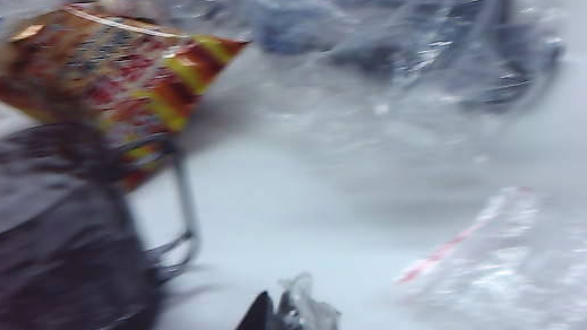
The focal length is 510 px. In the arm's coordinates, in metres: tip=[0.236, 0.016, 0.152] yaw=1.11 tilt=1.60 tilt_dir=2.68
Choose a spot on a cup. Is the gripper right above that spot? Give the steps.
Cup: at (53, 260)
Going straight down, the gripper lands: below the picture
Offset right in the picture ≈ -0.107 m
Offset up in the picture ≈ 0.074 m
Picture right, in the arm's axes = (cos(yaw), sin(yaw)) = (cos(1.11), sin(1.11)) = (0.445, 0.896)
Picture up, in the arm's axes = (-sin(yaw), cos(yaw)) = (-0.896, 0.445)
Move = offset right * picture right + offset up * picture up = -0.107 * (0.445, 0.896) + 0.074 * (-0.896, 0.445) = (-0.114, -0.063) m
New position = tip + move = (0.236, 0.016) + (-0.114, -0.063) = (0.122, -0.047) m
Length of the move = sqrt((-0.114)^2 + (-0.063)^2) = 0.130 m
Lined up (within 0.02 m)? 0.130 >= 0.02, so no
